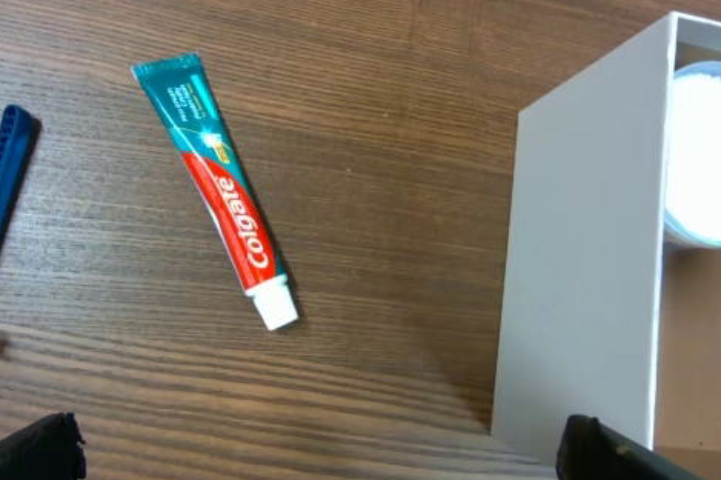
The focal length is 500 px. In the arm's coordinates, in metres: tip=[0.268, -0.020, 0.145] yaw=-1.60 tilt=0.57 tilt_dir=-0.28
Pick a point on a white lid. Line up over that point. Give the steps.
White lid: at (271, 299)
Going straight down, the gripper lands at: (268, 358)
Error right in the picture ~ -0.001 m
Error up in the picture ~ 0.029 m
Picture right, in the arm's axes = (cos(yaw), sin(yaw)) = (cos(-1.60), sin(-1.60)) = (-0.029, -1.000)
Picture up, in the arm's axes = (-sin(yaw), cos(yaw)) = (1.000, -0.029)
Move = error right * picture right + error up * picture up = -0.001 * (-0.029, -1.000) + 0.029 * (1.000, -0.029) = (0.029, 0.000) m
New position = tip + move = (0.268, -0.020) + (0.029, 0.000) = (0.297, -0.020) m
Length of the move = sqrt(0.029**2 + 0.000**2) = 0.029 m
Already lined up (within 0.02 m)? 0.029 >= 0.02, so no
